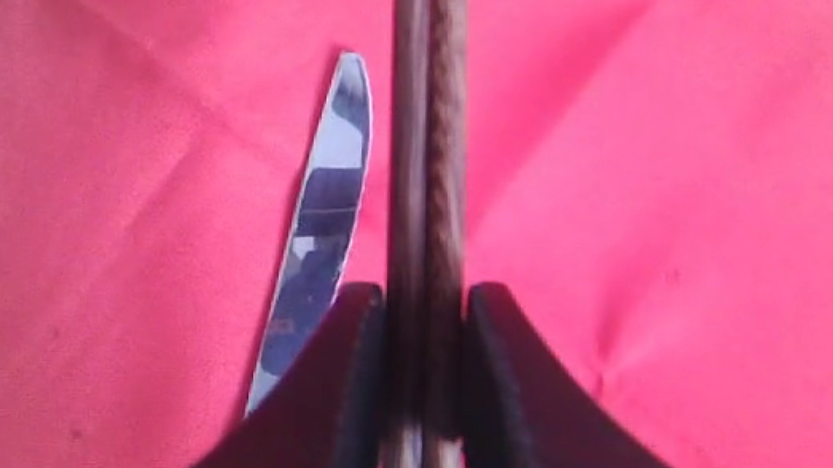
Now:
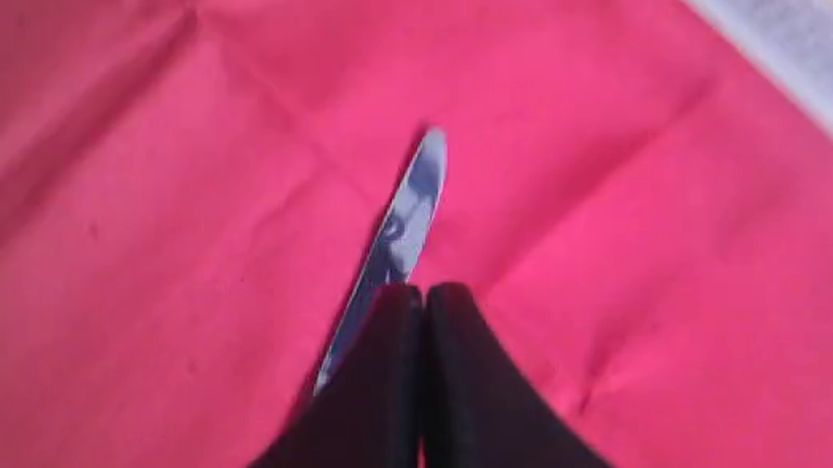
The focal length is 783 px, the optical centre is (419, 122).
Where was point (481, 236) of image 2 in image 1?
hidden
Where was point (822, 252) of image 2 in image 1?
out of view
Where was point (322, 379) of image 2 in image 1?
[252, 407]
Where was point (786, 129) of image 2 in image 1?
out of view
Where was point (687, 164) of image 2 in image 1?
[687, 40]
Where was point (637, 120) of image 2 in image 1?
out of view
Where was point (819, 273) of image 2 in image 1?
out of view
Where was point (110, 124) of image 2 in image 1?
out of view
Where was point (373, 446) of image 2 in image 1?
on the gripper
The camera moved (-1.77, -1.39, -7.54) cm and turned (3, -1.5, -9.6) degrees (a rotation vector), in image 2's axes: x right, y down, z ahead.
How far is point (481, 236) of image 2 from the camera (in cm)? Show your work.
Match in image 1: hidden, so can't triangulate
Depth ≈ 28.8 cm
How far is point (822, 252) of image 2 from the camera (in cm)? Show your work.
Match in image 1: out of view, so can't triangulate
Depth ≈ 28.8 cm
